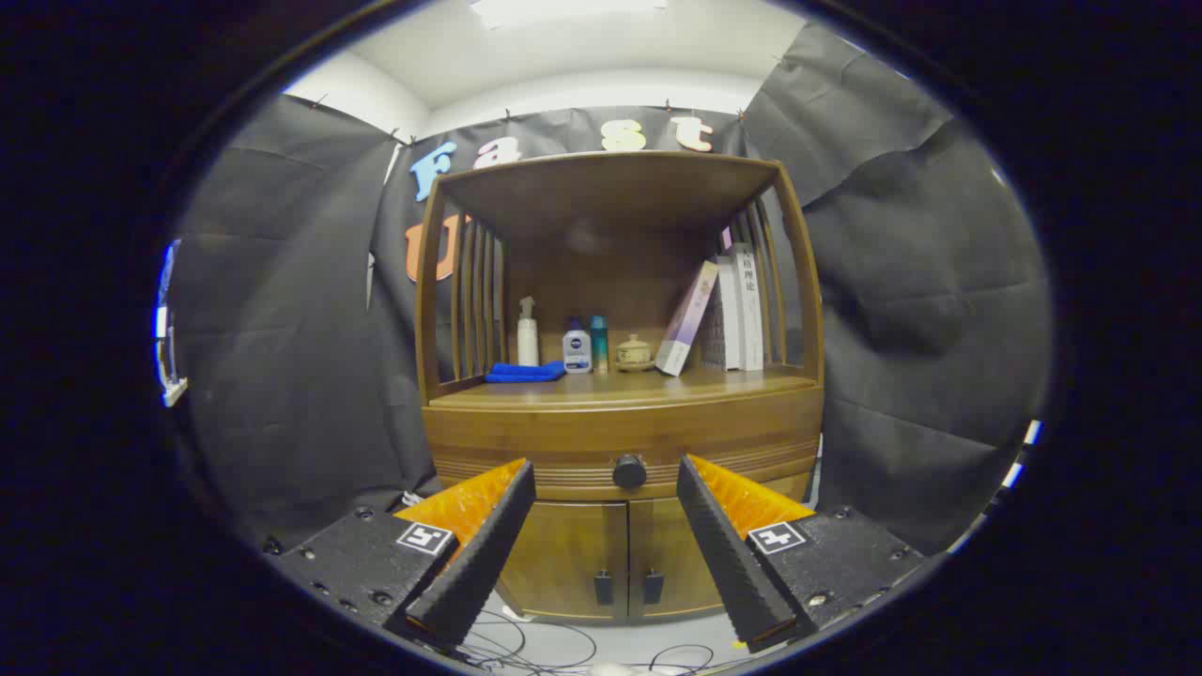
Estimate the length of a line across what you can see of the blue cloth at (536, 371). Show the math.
True span ≈ 14.8 cm
Endpoints: (488, 374), (564, 370)
Span in the image = √((564 − 488)² + (374 − 370)²) = 76 px
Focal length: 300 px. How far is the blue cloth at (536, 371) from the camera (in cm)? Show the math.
Distance from the camera = focal length × true span / span in the image = 300 × 14.8 / 76 = 58.4 cm
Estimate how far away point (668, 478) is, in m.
0.331
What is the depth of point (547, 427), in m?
0.336
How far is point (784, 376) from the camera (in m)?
0.407
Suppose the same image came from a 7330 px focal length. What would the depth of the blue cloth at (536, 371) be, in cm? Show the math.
Distance from the camera = focal length × true span / span in the image = 7330 × 14.8 / 76 = 1427.4 cm
